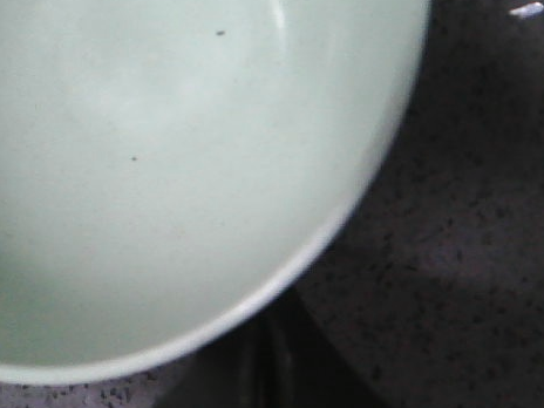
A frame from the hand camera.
true distance point column 413, row 61 to point column 102, row 196 (mm): 83
depth of point column 127, row 142 (mm): 142
sensor-to-point column 376, row 260 distance (mm): 140
point column 100, row 28 z-depth (mm): 144
